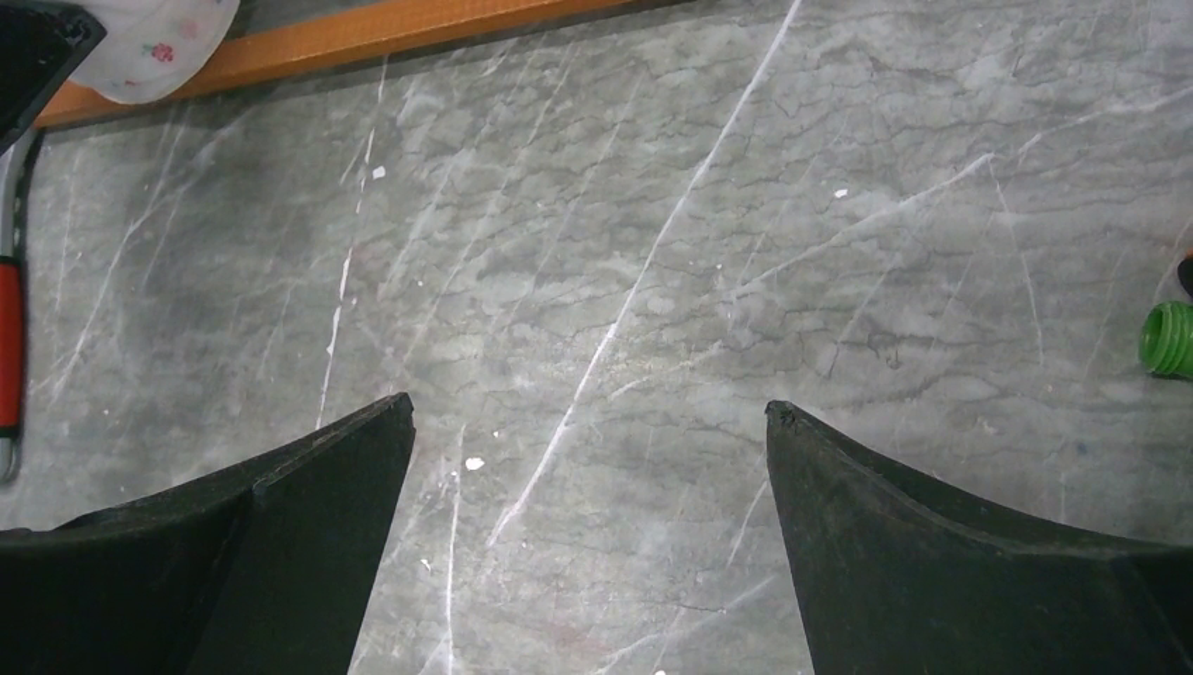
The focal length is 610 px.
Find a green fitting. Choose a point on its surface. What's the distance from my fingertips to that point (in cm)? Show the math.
Where the fingertips would meet: at (583, 411), depth ≈ 14.9 cm
Green fitting: at (1165, 338), depth ≈ 16.0 cm
Ahead = object depth - fingertip depth = 16.0 - 14.9 = 1.1 cm
Right of the fingertips ≈ 15.4 cm
Down from the fingertips ≈ -1.8 cm
Total distance = √(ahead² + right² + down²) = √(1.1² + 15.4² + (-1.8)²) = 15.5 cm
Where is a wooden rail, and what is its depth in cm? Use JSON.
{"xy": [279, 59], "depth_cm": 28.1}
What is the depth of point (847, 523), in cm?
9.6
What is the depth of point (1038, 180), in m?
0.190
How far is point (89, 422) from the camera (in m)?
0.333
